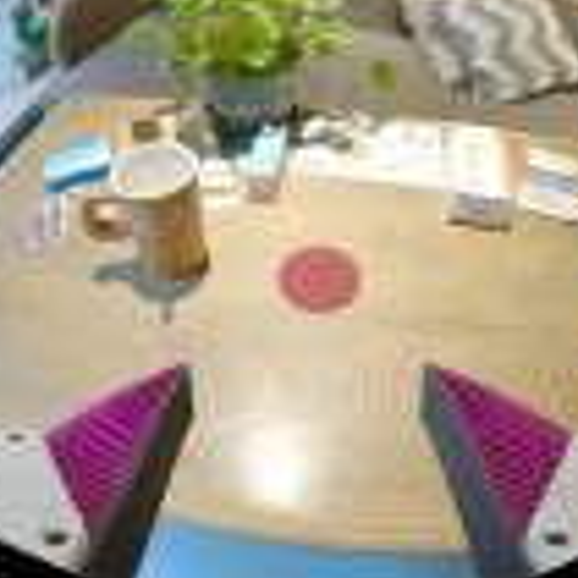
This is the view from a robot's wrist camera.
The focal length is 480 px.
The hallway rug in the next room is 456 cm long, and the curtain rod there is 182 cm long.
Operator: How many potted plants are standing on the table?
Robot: Just one
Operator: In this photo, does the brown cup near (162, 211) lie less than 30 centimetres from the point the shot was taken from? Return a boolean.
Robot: False
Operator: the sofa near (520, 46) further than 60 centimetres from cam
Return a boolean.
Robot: True
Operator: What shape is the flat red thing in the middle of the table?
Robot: Round, like a disc
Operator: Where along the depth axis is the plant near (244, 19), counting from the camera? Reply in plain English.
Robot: Roughly 53.6 centimetres from the viewpoint.
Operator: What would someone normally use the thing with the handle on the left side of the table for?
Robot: It is normally used for drinking hot drinks such as coffee or tea.
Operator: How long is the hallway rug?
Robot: The hallway rug is 456 cm long.
